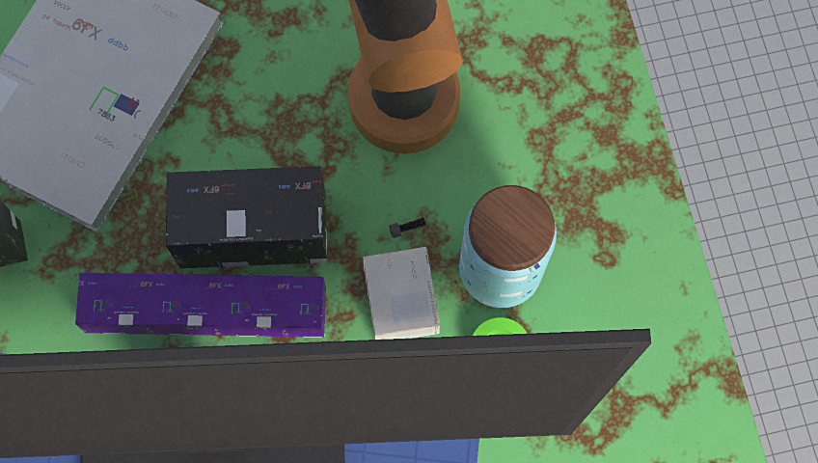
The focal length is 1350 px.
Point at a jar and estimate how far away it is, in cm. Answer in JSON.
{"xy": [506, 246], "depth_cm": 104.9}
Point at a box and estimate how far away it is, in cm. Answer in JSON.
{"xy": [246, 217], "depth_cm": 111.8}
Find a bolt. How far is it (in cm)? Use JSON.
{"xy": [405, 227], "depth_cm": 118.5}
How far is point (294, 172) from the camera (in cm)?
112.9
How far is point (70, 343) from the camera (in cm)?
116.4
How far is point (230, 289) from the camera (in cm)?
113.8
